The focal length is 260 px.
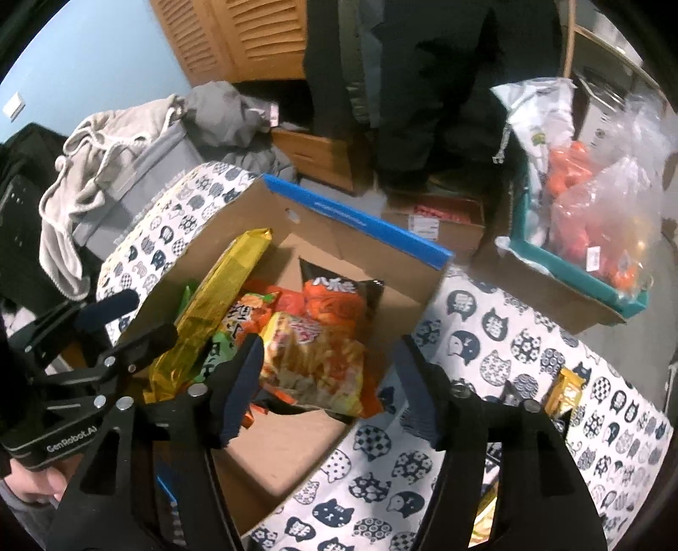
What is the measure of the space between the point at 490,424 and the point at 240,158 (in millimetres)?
882

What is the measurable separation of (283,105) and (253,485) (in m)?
1.05

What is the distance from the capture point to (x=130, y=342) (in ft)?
0.35

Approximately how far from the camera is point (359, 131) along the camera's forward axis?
1.655ft

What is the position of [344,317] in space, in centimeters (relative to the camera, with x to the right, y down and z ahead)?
(1.4, 3.7, 21.9)

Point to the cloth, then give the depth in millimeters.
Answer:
(500,339), 239 millimeters

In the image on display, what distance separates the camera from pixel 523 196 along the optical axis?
13.53 inches

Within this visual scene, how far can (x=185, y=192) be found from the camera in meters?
0.47

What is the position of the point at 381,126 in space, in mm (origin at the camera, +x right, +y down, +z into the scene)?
(96, -266, 410)

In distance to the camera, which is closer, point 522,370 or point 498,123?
point 522,370

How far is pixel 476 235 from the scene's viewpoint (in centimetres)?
55.8

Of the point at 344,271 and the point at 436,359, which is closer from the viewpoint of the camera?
the point at 436,359

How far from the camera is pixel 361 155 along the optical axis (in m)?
0.73

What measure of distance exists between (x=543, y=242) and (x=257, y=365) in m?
0.46

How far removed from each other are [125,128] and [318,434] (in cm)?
79.9

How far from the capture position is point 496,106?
1.033 feet

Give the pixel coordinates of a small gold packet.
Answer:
[566, 388]

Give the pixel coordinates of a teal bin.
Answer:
(593, 279)

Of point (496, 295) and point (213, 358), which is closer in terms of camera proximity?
point (213, 358)

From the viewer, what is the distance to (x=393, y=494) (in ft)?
0.61
